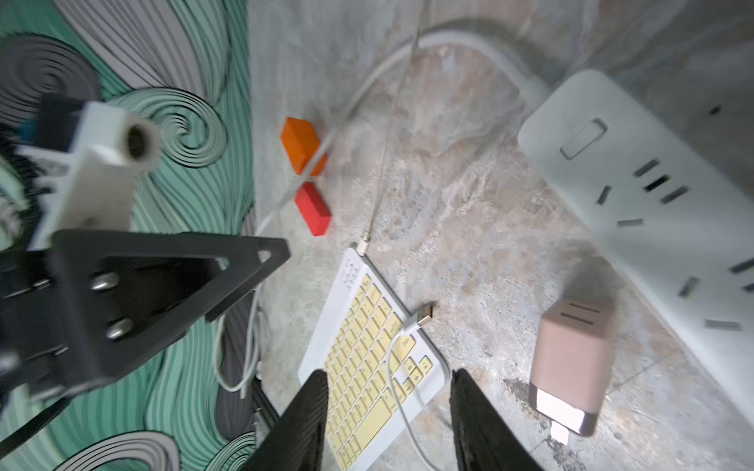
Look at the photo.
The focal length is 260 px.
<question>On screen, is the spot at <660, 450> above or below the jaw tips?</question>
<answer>Below.</answer>
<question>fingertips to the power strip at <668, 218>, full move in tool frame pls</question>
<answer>0.102 meters right, 0.050 meters up, 0.025 meters forward.</answer>
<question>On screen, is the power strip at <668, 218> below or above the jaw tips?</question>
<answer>Above.</answer>
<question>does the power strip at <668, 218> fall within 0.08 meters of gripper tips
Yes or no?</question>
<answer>No.</answer>
